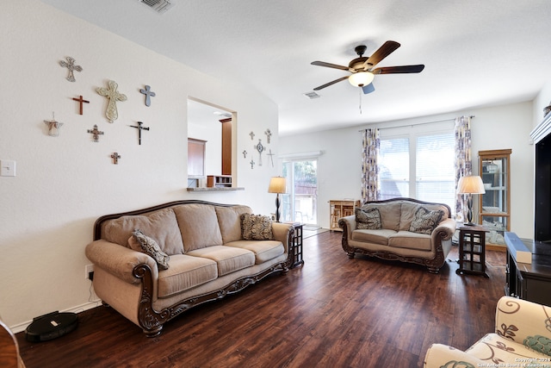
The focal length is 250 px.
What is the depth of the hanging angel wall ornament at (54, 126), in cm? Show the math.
Edge pixels: (44, 119), (57, 136)
True size ≈ 19.2 cm
Size in pixels = √((57 − 44)² + (136 − 119)²) = 21 px
Depth = focal length × true size / size in pixels = 250 × 19.2 / 21 = 228.6 cm
